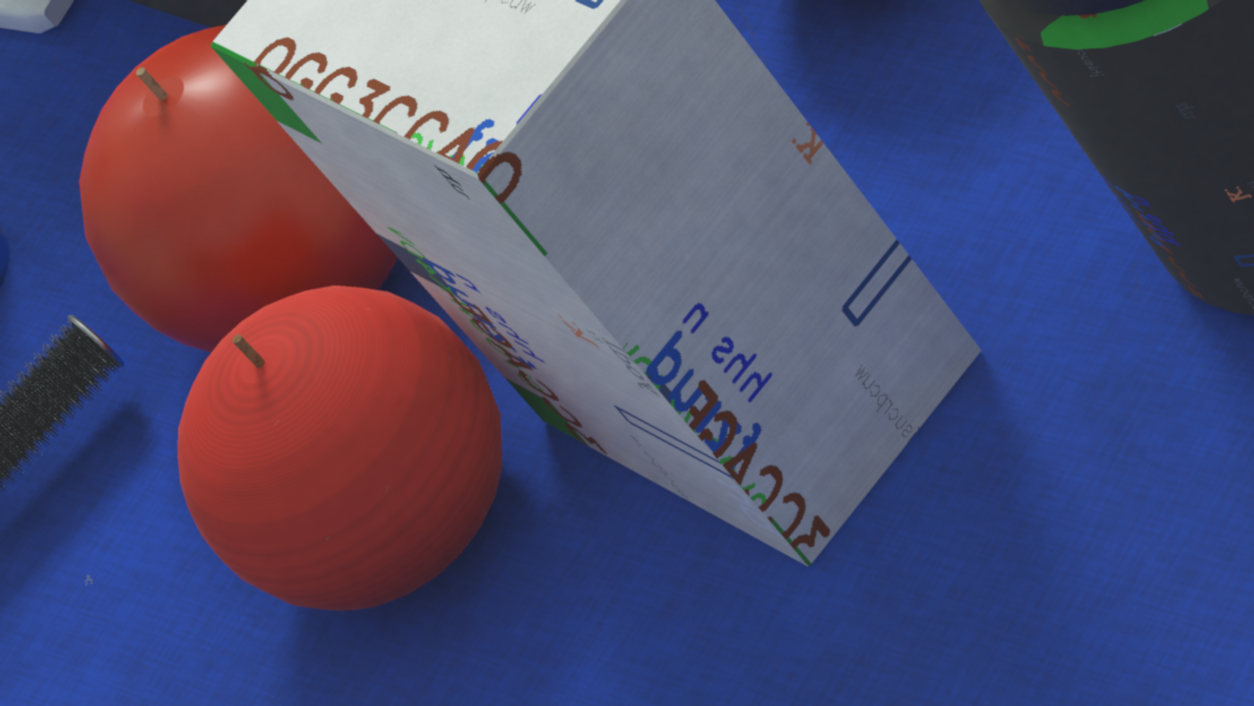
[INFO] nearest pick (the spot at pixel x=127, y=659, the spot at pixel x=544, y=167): The spot at pixel x=544, y=167.
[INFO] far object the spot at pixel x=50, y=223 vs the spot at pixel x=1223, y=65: The spot at pixel x=50, y=223.
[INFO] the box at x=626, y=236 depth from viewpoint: 99.3 cm.
